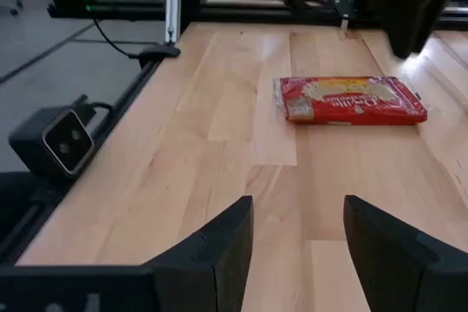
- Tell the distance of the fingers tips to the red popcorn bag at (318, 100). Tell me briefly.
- My estimate: 23.1 cm.
